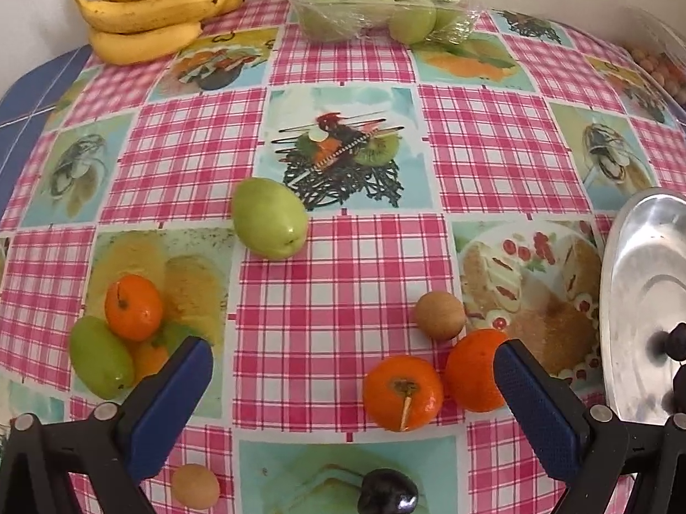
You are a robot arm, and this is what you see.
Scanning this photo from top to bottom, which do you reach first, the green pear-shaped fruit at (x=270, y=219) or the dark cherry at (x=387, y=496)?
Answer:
The green pear-shaped fruit
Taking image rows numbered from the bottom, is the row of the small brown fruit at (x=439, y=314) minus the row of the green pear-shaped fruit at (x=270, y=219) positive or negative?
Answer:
Negative
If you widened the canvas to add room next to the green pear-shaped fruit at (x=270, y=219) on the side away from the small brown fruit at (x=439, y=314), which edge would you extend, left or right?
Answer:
Left
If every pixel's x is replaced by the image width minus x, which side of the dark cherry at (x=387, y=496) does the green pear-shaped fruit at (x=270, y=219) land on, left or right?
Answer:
Right
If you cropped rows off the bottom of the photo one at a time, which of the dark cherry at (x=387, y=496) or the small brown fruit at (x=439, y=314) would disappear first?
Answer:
The dark cherry
